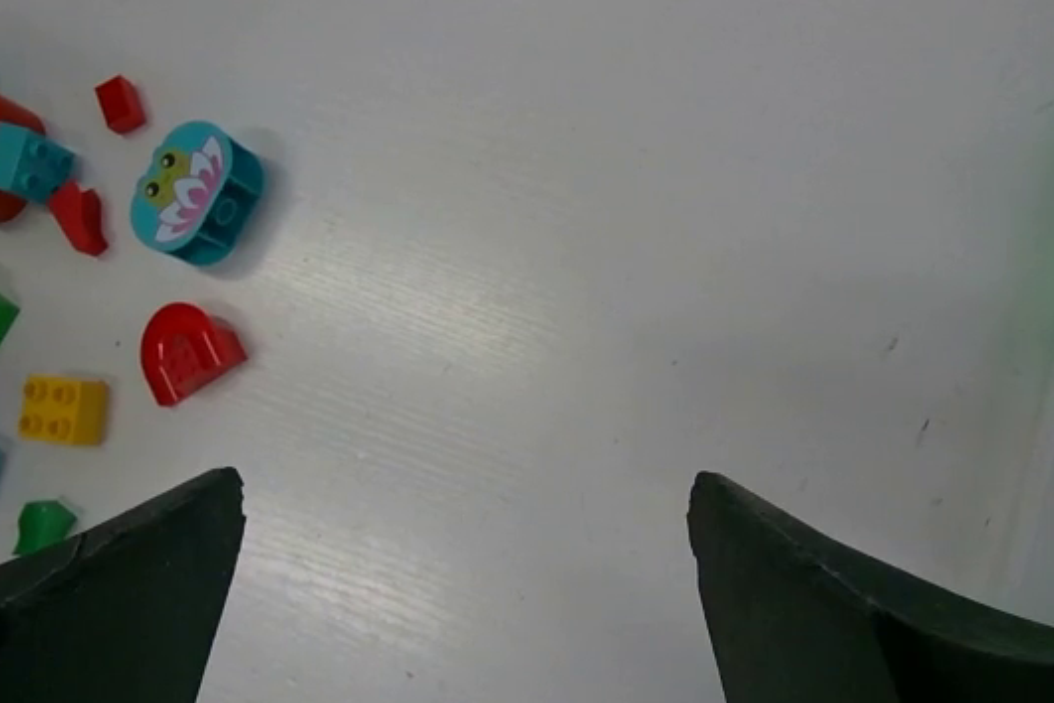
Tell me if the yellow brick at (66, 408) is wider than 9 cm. No
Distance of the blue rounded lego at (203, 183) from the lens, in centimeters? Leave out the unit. 35.2
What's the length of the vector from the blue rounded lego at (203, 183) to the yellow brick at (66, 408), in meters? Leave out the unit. 0.127
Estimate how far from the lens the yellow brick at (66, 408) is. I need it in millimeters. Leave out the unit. 372
